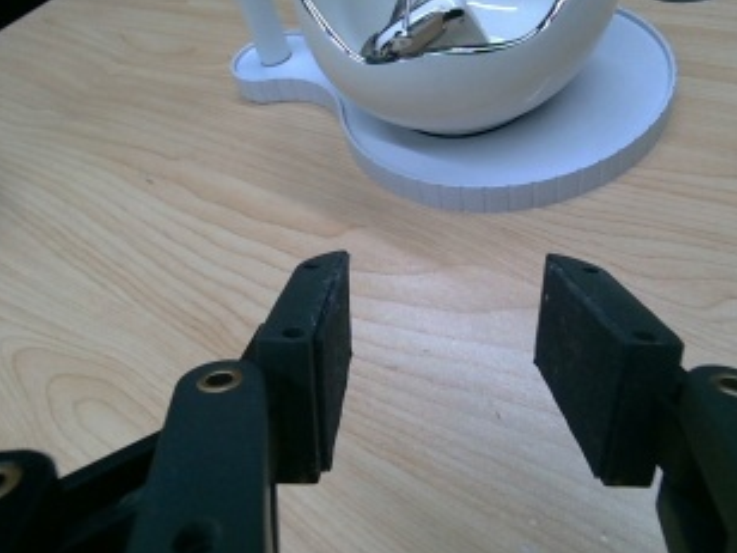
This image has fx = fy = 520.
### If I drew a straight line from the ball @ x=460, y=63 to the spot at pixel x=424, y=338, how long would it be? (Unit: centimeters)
About 10.2 centimeters.

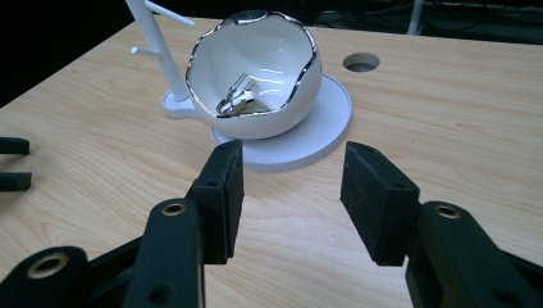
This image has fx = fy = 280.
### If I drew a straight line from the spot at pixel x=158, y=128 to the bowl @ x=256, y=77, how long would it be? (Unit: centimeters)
About 15.1 centimeters.

